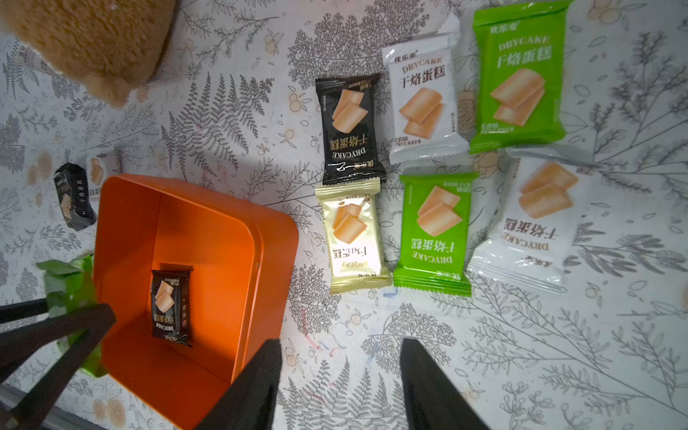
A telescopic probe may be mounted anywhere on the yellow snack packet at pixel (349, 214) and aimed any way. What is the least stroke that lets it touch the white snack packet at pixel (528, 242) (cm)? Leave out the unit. 5
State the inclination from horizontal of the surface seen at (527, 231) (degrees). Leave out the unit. 8
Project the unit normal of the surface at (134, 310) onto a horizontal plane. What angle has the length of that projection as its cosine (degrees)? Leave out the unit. 1
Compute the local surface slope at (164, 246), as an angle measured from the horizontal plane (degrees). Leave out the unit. 1
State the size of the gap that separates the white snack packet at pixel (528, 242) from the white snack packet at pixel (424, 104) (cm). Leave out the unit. 2
